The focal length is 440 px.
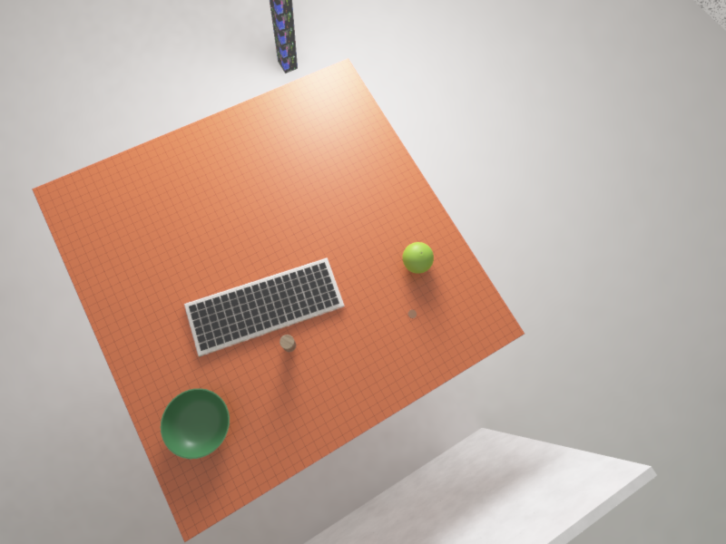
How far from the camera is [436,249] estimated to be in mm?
1147

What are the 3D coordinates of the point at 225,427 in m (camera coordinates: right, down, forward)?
(-0.303, 0.343, 0.968)

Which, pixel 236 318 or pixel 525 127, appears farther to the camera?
pixel 525 127

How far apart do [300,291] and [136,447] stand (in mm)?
1212

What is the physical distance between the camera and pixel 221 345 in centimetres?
102.4

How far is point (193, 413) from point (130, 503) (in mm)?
1058

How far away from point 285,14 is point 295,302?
4.911 ft

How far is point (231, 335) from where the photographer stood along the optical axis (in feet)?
3.385

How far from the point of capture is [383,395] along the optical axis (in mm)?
1039

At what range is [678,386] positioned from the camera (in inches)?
79.27

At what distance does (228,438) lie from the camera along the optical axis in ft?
3.235

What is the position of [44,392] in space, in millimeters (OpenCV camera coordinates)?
(-1289, 487, 1783)

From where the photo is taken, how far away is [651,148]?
2345 mm

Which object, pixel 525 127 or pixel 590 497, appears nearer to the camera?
pixel 590 497

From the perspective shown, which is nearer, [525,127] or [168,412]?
[168,412]

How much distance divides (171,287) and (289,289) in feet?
0.926

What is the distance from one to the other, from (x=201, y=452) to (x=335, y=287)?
46.8cm

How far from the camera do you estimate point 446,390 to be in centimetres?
192.0

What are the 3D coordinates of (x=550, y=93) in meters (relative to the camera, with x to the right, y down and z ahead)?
(1.015, -0.966, 2.382)

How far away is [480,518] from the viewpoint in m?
1.109

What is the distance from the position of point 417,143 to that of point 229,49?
3.602ft
